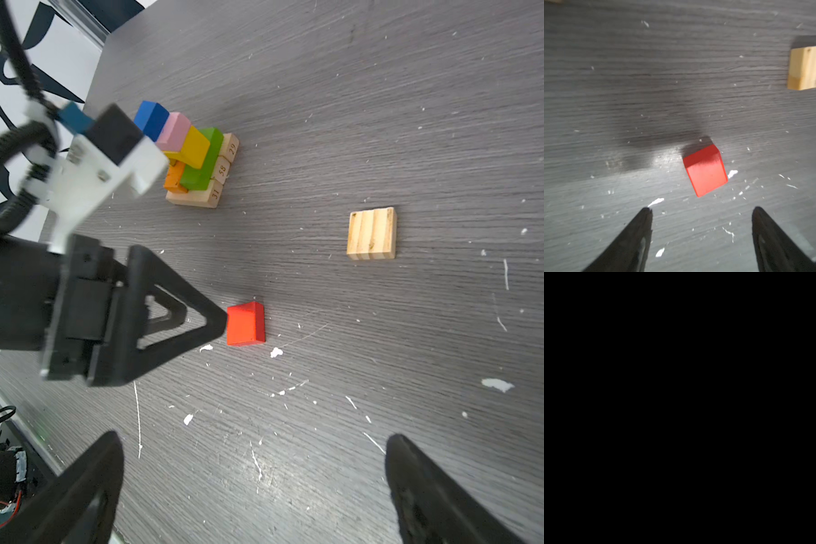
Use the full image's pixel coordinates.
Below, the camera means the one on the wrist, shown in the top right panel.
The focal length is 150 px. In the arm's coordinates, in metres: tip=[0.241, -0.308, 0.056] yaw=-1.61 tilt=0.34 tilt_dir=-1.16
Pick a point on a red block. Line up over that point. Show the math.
Red block: pixel (705, 170)
Going straight down, the gripper lands at: (682, 178)
Gap right in the picture ~ 0.016 m
Gap up in the picture ~ 0.013 m
Picture right, in the arm's axes = (cos(yaw), sin(yaw)) = (cos(-1.61), sin(-1.61)) = (-0.039, -0.999)
Picture up, in the arm's axes = (-sin(yaw), cos(yaw)) = (0.999, -0.039)
Move = gap right * picture right + gap up * picture up = 0.016 * (-0.039, -0.999) + 0.013 * (0.999, -0.039) = (0.012, -0.016) m
Goal = tip + move = (0.241, -0.308) + (0.012, -0.016) = (0.253, -0.324) m
Length of the move = sqrt(0.012**2 + (-0.016)**2) = 0.02000 m
Lined up before moving (within 0.02 m)? 0.02000 >= 0.02, so no
